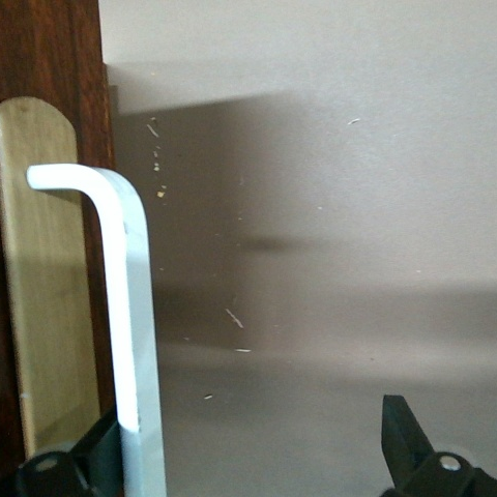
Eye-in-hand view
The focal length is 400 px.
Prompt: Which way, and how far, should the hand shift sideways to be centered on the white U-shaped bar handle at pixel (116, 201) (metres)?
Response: Left 0.042 m

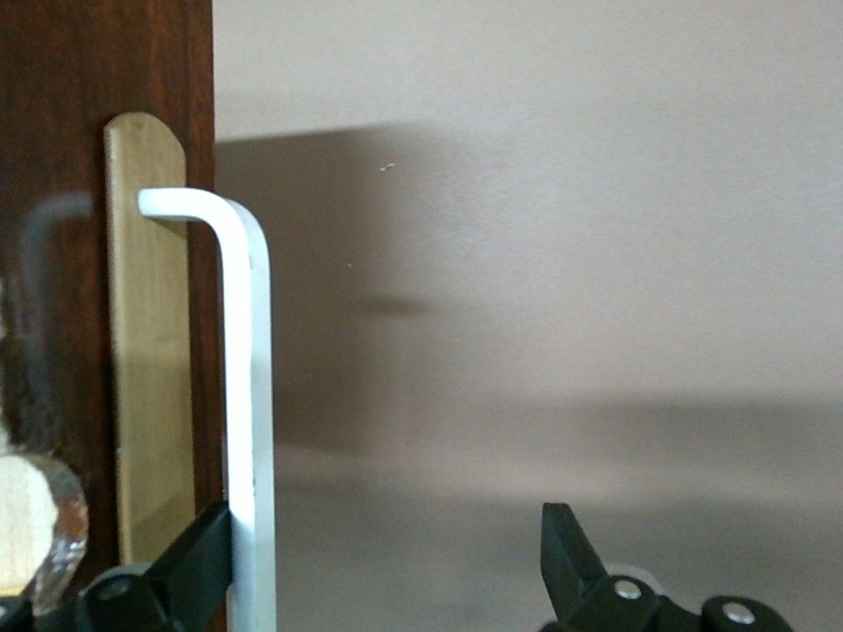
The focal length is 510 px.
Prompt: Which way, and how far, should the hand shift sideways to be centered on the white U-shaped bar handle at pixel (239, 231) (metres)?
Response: Left 0.037 m

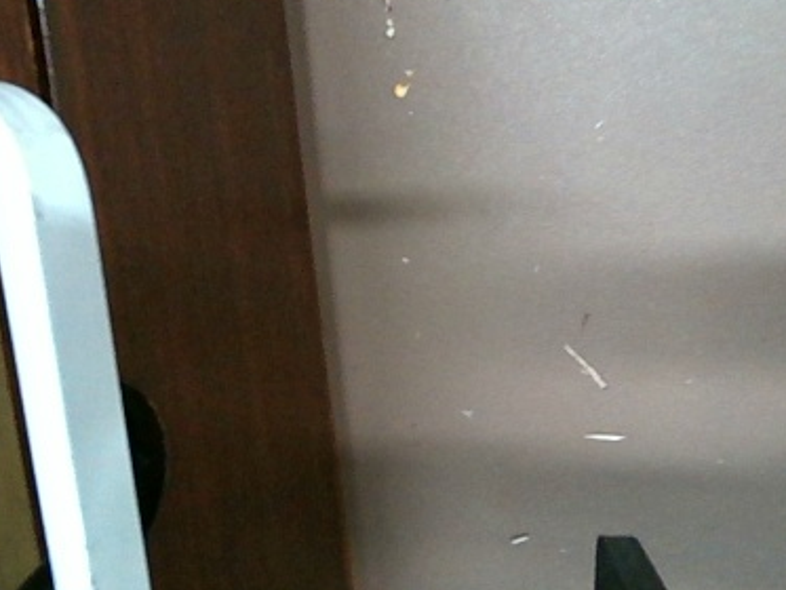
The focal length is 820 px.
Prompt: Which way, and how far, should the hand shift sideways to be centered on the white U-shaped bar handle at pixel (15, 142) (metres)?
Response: Left 0.047 m

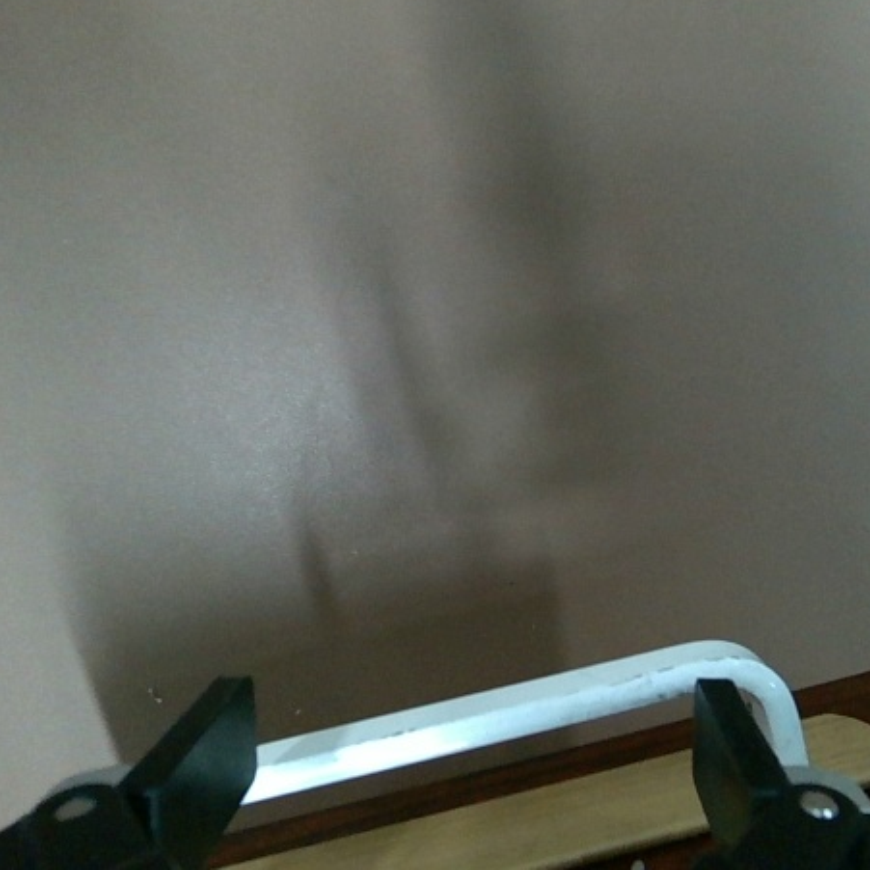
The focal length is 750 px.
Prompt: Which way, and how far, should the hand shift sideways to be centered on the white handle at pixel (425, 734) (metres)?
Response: Left 0.010 m

